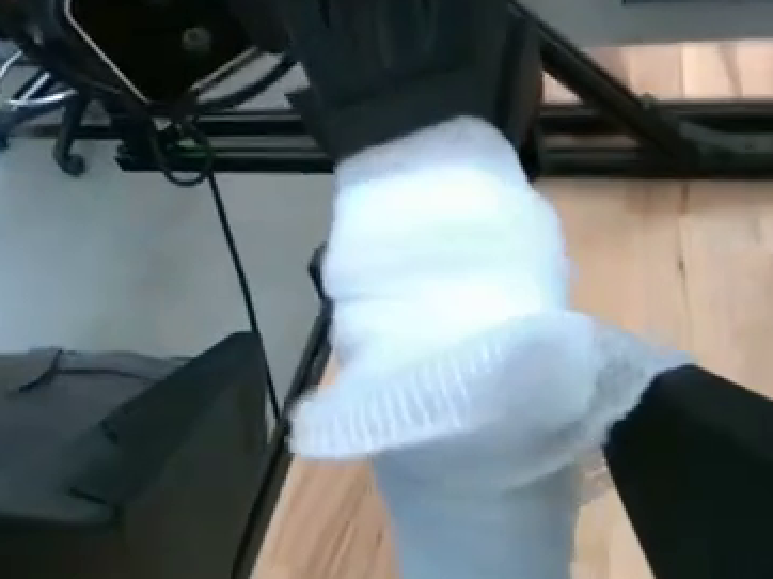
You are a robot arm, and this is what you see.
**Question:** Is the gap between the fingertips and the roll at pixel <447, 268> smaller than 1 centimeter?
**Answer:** No

